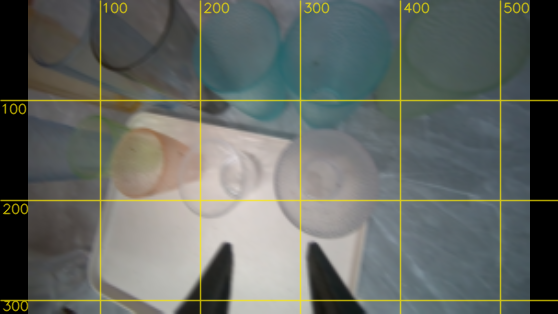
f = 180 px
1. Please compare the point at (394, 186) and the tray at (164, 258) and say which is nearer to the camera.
The point at (394, 186).
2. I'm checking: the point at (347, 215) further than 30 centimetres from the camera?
No.
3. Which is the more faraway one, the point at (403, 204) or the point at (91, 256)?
The point at (91, 256).
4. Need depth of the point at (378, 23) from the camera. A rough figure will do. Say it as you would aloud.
Thirteen centimetres.
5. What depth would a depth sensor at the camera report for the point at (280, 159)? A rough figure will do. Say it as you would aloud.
Fourteen centimetres.
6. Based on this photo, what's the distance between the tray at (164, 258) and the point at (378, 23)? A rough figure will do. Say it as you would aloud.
Thirty-six centimetres.
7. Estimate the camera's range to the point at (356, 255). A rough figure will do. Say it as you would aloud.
Twenty centimetres.
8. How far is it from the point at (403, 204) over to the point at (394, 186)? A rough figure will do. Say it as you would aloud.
Two centimetres.
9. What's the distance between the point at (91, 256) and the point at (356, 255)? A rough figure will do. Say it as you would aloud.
Forty centimetres.
